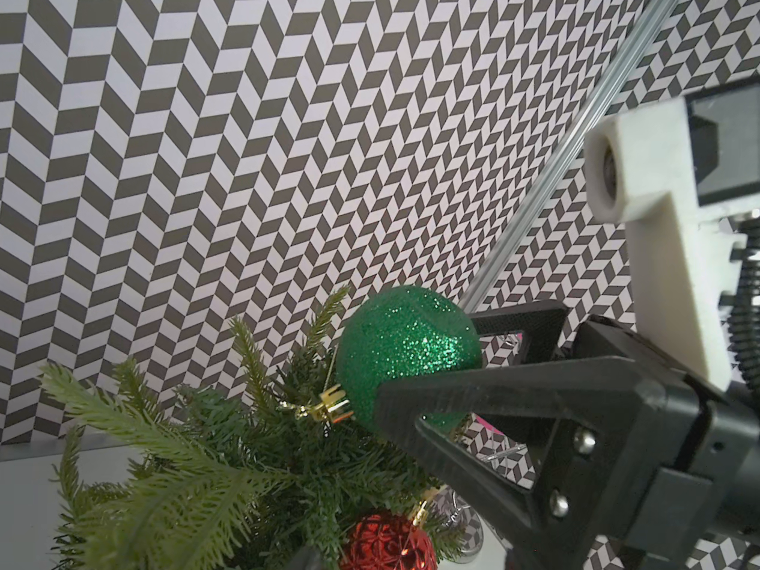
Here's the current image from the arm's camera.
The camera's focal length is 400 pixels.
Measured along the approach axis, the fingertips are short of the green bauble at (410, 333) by 6.0 cm.
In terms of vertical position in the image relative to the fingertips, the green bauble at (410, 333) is further up.
